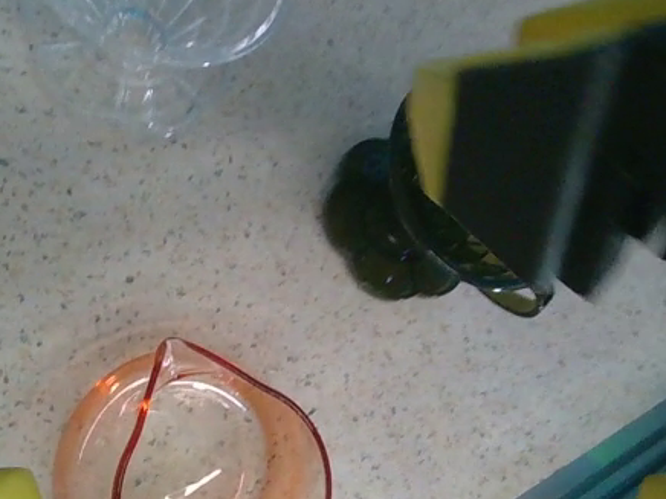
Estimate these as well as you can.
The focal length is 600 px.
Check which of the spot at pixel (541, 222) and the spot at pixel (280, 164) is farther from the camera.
spot at pixel (280, 164)
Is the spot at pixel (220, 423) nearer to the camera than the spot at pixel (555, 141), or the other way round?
spot at pixel (555, 141)
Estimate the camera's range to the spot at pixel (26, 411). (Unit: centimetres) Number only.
24.4
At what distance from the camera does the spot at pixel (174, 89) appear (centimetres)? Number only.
30.5
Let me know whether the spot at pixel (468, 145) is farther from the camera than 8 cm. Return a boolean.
true
